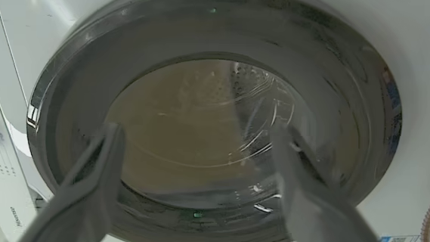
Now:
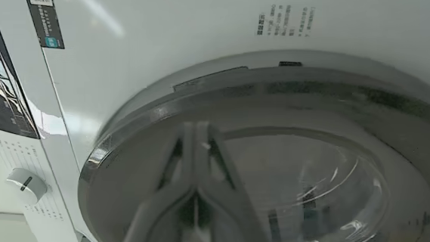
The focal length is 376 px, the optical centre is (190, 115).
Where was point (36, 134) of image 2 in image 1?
out of view
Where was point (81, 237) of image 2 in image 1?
[34, 194]
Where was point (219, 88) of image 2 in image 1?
[148, 2]
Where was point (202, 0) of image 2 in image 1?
out of view
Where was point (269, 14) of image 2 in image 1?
out of view
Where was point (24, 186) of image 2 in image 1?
out of view
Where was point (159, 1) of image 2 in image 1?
out of view
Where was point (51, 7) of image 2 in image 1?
out of view
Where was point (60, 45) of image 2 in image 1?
out of view
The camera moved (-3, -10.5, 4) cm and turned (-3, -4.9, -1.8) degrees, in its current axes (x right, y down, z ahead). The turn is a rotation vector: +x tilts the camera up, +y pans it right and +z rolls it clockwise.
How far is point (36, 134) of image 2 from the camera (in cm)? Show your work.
Match in image 1: out of view, so can't triangulate
Depth by eye ≈ 44.5 cm
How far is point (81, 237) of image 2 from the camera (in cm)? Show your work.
Match in image 1: (34, 194)
Lens distortion: small
Corrected for the turn = (34, 194) rotated by (3, 4.9, 1.8) degrees = (70, 167)
Parallax in y = 167 - 237 = -70 px
Pixels from centre = 167 - 115 = 52 px
Depth = (focal length × move down - pixels from centre × move ahead) / parallax = (376 × (-10.5) - 52 × 4) / (-70) = (-3948 - 208) / (-70) = -4156 / (-70) = 59.4 cm
